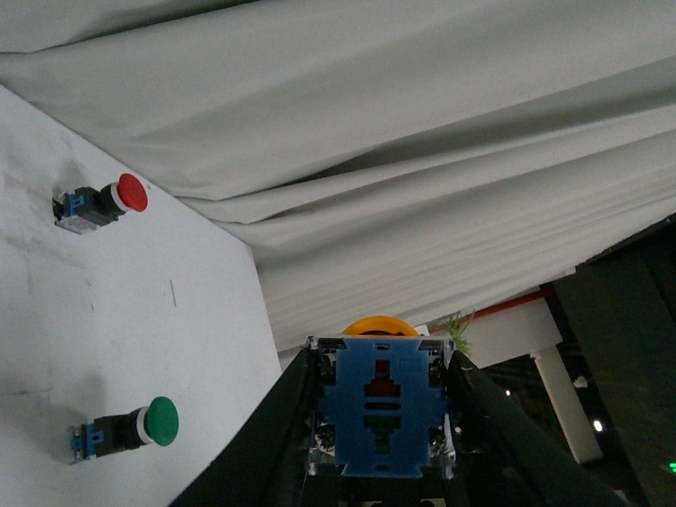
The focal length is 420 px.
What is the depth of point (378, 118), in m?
0.552
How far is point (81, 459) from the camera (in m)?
0.329
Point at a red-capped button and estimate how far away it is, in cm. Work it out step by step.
Position in the image: (132, 192)
Endpoints: (123, 174), (141, 211)
Size in pixels = √((141 − 123)² + (211 − 174)²) = 41 px
True size ≈ 3.8 cm
Depth = focal length × true size / size in pixels = 420 × 3.8 / 41 = 38.9 cm
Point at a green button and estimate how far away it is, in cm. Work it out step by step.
Position in the image: (161, 423)
Endpoints: (161, 396), (161, 445)
Size in pixels = 445 − 396 = 49 px
True size ≈ 3.7 cm
Depth = focal length × true size / size in pixels = 420 × 3.7 / 49 = 31.7 cm
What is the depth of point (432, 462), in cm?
9.1
